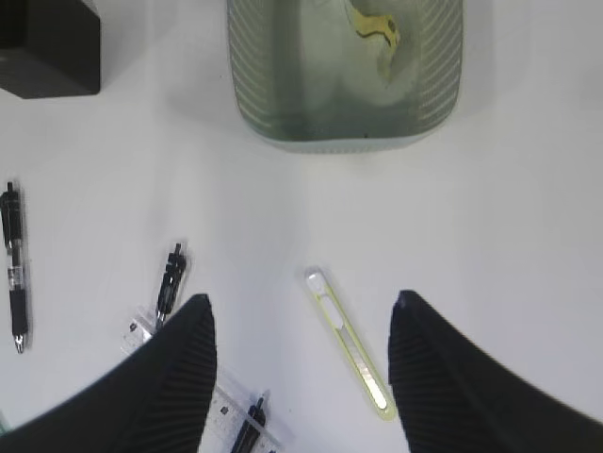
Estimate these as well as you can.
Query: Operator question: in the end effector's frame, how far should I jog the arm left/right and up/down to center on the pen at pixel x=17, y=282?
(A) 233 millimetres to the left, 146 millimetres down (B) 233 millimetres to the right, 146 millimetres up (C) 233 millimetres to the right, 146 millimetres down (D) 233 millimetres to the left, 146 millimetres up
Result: A
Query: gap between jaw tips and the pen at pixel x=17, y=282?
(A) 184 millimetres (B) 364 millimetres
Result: B
